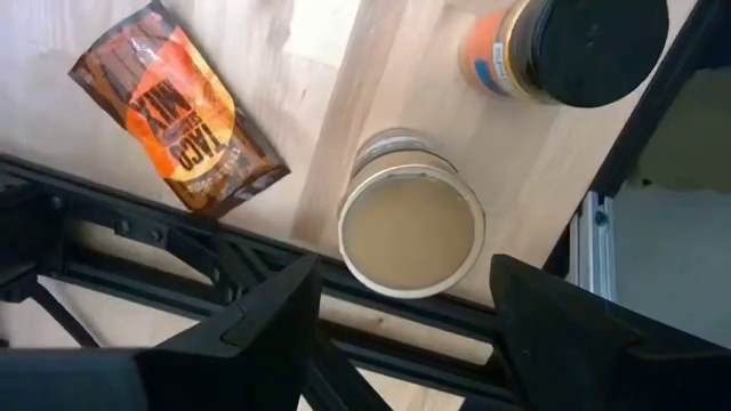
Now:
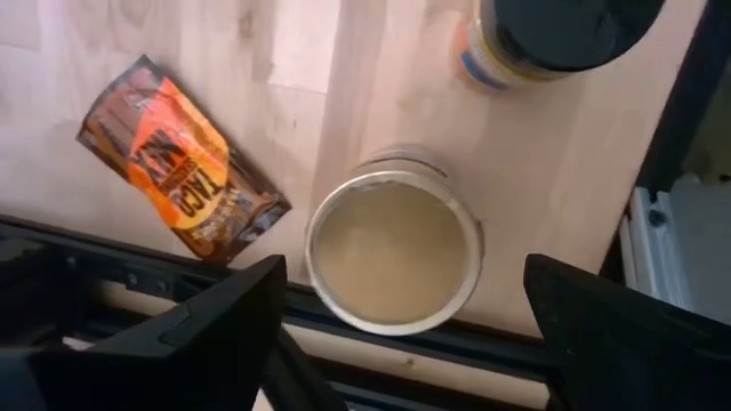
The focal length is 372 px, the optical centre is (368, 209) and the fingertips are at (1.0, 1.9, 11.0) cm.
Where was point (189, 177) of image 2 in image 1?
[191, 131]
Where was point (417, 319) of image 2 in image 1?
[420, 287]
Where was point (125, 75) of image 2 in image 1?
[134, 17]
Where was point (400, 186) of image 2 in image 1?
[431, 179]
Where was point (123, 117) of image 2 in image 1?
[128, 60]
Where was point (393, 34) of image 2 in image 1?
[410, 23]
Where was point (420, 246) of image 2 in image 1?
[436, 229]
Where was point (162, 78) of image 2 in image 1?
[175, 26]
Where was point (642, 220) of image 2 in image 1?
[590, 219]
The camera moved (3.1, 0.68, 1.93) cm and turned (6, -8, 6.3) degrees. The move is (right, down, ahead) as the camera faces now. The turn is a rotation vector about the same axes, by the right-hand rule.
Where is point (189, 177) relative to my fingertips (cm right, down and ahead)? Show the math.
Match in image 1: (191, 131)
Lens distortion: small
Corrected for the turn = (191, 131) rotated by (-6, 8, -6.3) degrees = (248, 190)
Shift in x = 248 − 189 = 59 px
Pixels from centre = 248 − 368 = -120 px
Depth = (focal length × move right − pixels from centre × move ahead) ÷ shift = (372 × 3.1 − (-120) × 1.93) ÷ 59 = (1153.2 − (-231.6)) ÷ 59 = 1384.8 ÷ 59 = 23.5 cm
Right of the camera = (x − centre x) × depth ÷ focal length = (189 − 368) × 23.5 ÷ 372 = -11.3 cm
Down from the camera = (y − centre y) × depth ÷ focal length = (177 − 209) × 23.5 ÷ 372 = -2.0 cm
Offset = (right, down, depth) − fingertips = (-11.3, -2.0, 23.5) − (1.0, 1.9, 11.0) = (-12.3, -3.9, 12.5) cm
Between the fingers? no
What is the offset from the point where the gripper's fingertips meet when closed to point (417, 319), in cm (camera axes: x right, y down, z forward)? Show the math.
Match in image 1: (420, 287)
Lens distortion: small
Corrected for the turn = (420, 287) rotated by (-6, 8, -6.3) degrees = (488, 322)
Shift in x = 488 − 417 = 71 px
Pixels from centre = 488 − 368 = 120 px
Depth = (focal length × move right − pixels from centre × move ahead) ÷ shift = (372 × 3.1 − 120 × 1.93) ÷ 71 = (1153.2 − 231.6) ÷ 71 = 921.6 ÷ 71 = 13.0 cm
Right of the camera = (x − centre x) × depth ÷ focal length = (417 − 368) × 13.0 ÷ 372 = 1.7 cm
Down from the camera = (y − centre y) × depth ÷ focal length = (319 − 209) × 13.0 ÷ 372 = 3.8 cm
Offset = (right, down, depth) − fingertips = (1.7, 3.8, 13.0) − (1.0, 1.9, 11.0) = (0.7, 1.9, 2.0) cm
Between the fingers? no
